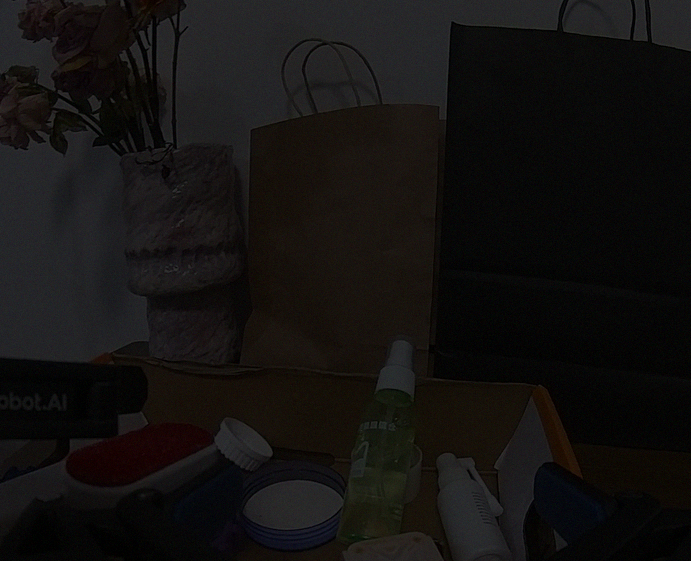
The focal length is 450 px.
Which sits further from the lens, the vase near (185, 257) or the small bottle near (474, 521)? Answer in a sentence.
Seen from the camera, of the small bottle near (474, 521) and the vase near (185, 257) the further one is the vase.
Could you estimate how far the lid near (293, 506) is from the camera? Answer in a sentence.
The z-distance from the camera to the lid near (293, 506) is 9.3 inches.
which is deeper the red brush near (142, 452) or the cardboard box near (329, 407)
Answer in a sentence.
As for the red brush near (142, 452) and the cardboard box near (329, 407), the farther away is the cardboard box.
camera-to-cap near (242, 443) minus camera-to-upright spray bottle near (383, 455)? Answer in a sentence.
Behind the upright spray bottle near (383, 455), at a greater camera distance, sits the cap near (242, 443), by 2.2 inches.
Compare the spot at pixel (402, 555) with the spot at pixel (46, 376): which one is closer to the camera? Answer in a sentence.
In the comparison between the spot at pixel (402, 555) and the spot at pixel (46, 376), the closer to the camera is the spot at pixel (46, 376).
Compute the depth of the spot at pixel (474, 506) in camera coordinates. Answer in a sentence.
The z-distance from the camera to the spot at pixel (474, 506) is 8.2 inches.
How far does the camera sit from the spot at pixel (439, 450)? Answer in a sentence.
From the viewpoint of this photo, the spot at pixel (439, 450) is 10.9 inches away.
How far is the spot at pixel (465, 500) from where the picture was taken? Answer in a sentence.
As far as I can tell, the spot at pixel (465, 500) is 8.4 inches from the camera.
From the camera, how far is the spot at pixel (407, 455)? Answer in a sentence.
The spot at pixel (407, 455) sits 8.7 inches from the camera.
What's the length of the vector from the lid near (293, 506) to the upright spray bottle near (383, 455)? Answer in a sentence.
Taking depth into account, the lid near (293, 506) and the upright spray bottle near (383, 455) are 2.7 inches apart.
